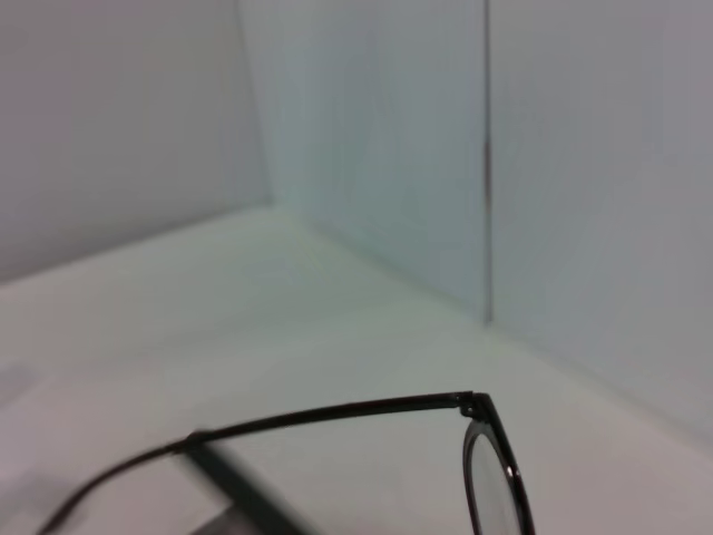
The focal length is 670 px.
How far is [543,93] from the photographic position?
0.461 m

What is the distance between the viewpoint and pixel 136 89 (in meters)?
0.775

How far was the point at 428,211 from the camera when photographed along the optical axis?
0.634 meters

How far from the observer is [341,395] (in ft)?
1.749

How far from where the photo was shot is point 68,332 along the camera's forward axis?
0.660 m

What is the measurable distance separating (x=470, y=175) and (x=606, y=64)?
171mm

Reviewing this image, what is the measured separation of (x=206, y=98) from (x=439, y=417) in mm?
514

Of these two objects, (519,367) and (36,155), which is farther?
(36,155)

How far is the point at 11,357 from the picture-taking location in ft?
2.061

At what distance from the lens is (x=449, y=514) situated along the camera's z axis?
1.362 feet

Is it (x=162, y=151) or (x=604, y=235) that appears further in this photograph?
(x=162, y=151)

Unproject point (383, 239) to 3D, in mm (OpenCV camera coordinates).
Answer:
(21, -32, 719)

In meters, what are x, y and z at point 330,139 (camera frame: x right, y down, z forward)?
(-0.037, -0.143, 0.743)

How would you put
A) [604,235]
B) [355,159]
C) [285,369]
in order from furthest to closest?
[355,159]
[285,369]
[604,235]

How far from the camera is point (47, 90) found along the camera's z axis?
0.728m

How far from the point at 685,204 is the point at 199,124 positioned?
59.7 centimetres

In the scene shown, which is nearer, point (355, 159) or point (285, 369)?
point (285, 369)

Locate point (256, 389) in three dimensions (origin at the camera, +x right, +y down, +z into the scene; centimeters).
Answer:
(-8.7, 9.8, 54.9)

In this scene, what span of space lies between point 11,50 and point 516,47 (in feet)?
1.716

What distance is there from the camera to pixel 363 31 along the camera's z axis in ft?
2.044

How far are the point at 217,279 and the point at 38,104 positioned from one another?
10.47 inches

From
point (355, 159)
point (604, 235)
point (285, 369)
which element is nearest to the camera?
point (604, 235)

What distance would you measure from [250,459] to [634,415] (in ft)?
0.893
